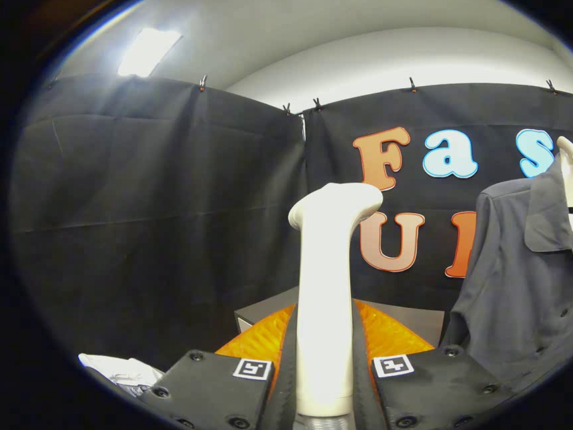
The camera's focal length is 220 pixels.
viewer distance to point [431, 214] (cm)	76.0
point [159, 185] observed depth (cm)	66.5
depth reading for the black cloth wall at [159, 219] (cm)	66.2
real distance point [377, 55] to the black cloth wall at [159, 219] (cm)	186.9
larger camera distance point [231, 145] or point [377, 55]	point [377, 55]
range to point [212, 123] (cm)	80.9
